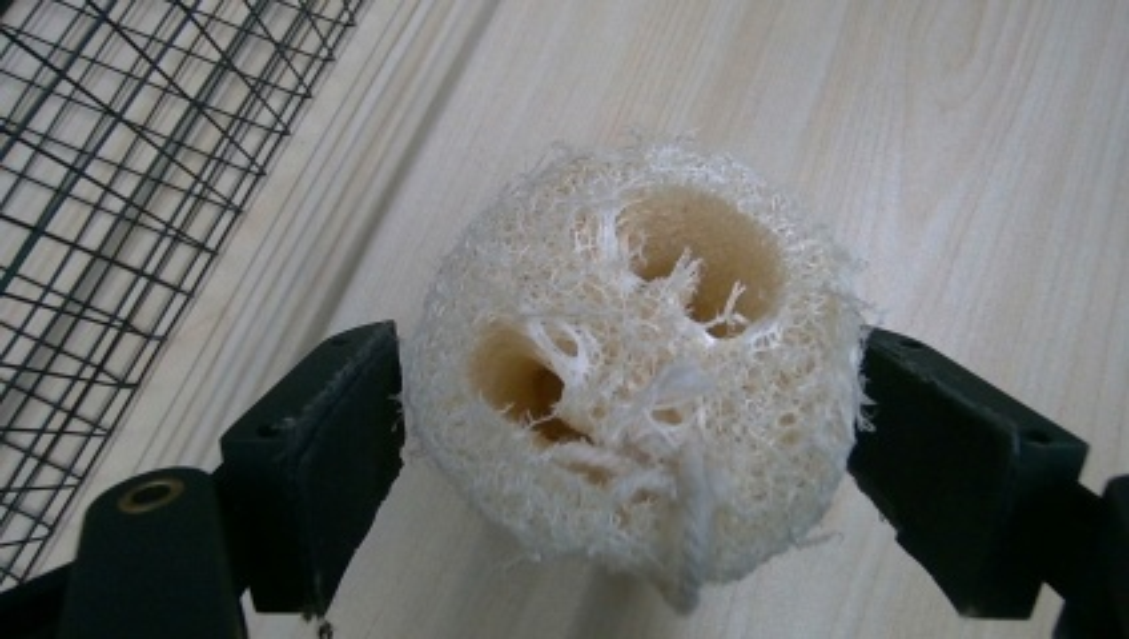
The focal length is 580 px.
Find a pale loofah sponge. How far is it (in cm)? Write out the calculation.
Location: (632, 392)
Opposite edges: (472, 224), (824, 510)
Size in the image = sqrt((824 - 472)^2 + (510 - 224)^2) = 454 px
True size ≈ 6.1 cm
Distance from the camera = focal length * true size / size in the image = 580 * 6.1 / 454 = 7.8 cm
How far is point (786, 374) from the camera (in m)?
0.071
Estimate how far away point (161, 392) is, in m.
0.152
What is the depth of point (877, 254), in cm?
16.0
